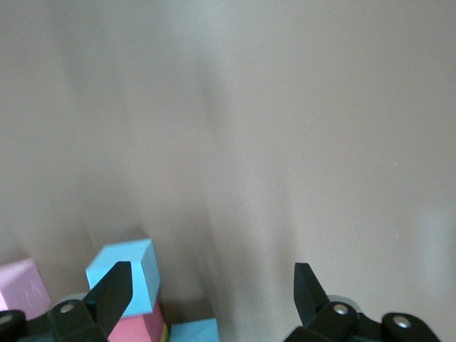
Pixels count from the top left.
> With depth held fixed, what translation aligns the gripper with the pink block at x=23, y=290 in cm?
22.4 centimetres left, 8.1 centimetres down
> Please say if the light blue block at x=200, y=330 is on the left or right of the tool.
Left
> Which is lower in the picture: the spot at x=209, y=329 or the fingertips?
The spot at x=209, y=329
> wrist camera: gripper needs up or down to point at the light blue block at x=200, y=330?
Down
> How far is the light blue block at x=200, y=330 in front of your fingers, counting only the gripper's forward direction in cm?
17.8 centimetres
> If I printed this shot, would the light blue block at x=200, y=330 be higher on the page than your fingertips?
No
